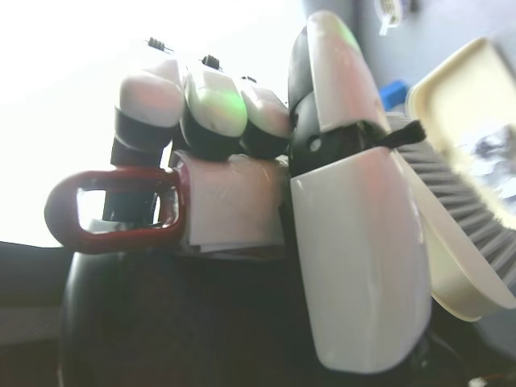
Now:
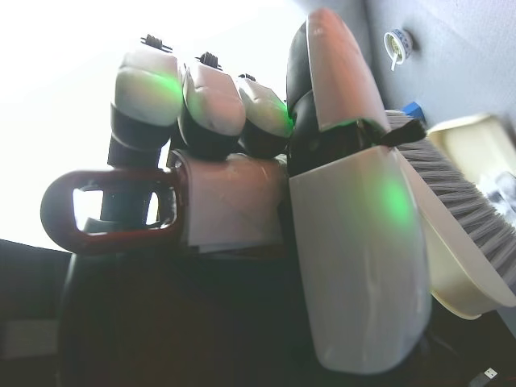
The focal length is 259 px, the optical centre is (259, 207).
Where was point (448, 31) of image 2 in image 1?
out of view
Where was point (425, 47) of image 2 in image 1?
[424, 9]
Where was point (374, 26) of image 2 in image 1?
out of view
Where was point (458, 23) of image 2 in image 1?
out of view
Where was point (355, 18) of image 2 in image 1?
out of view
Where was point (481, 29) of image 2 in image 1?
out of view
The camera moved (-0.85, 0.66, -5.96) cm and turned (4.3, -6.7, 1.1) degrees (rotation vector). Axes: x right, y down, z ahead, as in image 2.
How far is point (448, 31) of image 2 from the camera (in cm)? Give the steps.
In image 1: out of view, so can't triangulate
Depth by eye ~ 24.2 cm
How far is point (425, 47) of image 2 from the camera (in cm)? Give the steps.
In image 1: (424, 9)
Lens distortion: too large to triangulate
Depth by eye ~ 28.9 cm
